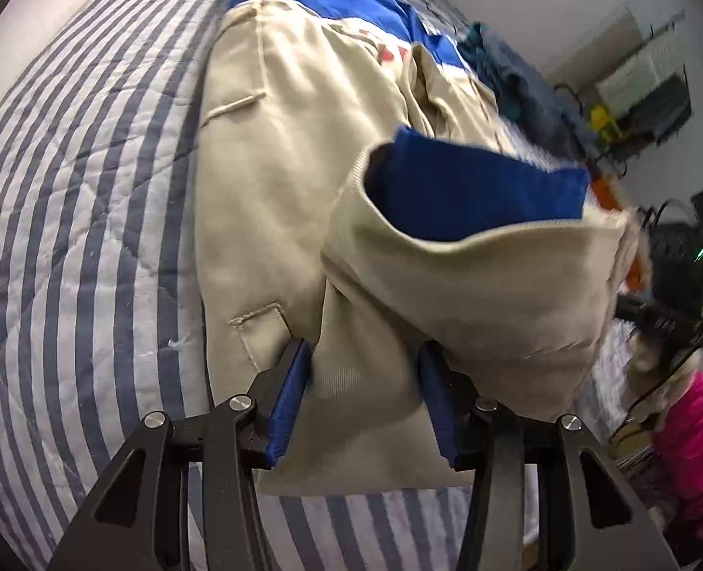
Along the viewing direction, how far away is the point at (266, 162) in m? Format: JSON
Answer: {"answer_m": 0.127}
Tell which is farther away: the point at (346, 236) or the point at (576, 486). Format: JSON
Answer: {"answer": "point at (346, 236)"}
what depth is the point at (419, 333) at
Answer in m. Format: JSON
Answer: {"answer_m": 0.111}
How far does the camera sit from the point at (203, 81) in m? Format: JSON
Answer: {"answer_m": 0.171}
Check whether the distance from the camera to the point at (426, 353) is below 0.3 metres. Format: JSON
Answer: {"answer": true}
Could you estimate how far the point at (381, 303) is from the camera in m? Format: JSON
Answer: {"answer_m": 0.110}
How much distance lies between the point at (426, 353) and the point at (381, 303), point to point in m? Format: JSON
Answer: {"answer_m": 0.025}
